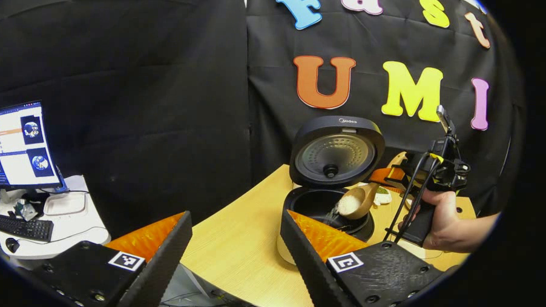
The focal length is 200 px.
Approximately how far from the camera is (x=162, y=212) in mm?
842

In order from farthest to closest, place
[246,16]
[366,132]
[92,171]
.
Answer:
[246,16]
[92,171]
[366,132]

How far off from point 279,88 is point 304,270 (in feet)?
3.304

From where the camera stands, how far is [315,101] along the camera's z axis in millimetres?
936

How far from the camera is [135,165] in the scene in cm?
67.8

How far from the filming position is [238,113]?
1010 mm

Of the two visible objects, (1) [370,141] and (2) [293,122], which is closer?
(1) [370,141]

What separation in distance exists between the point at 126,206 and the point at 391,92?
139.0cm

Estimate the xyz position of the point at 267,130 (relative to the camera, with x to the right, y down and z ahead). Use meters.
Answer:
(-0.029, -0.150, 1.109)

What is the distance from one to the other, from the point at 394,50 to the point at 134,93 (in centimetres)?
120.6

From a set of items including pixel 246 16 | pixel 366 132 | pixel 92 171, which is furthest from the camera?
pixel 246 16

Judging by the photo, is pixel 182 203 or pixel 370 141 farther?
pixel 182 203

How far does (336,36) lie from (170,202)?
128.3 cm

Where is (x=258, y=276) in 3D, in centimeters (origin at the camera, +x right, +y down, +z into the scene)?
(-1.9, 32.8, 36.5)

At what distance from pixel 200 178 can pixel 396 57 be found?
48.30 inches

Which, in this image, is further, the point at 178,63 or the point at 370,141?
the point at 178,63

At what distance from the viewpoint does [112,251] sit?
5.9 cm

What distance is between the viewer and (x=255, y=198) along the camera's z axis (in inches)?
26.95

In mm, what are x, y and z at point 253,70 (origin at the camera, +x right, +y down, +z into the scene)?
(-100, -528, 991)

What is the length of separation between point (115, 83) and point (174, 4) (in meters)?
0.491

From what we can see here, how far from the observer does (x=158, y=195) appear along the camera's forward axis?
80.0 centimetres

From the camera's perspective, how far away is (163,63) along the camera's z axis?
628mm

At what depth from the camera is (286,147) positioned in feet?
3.617
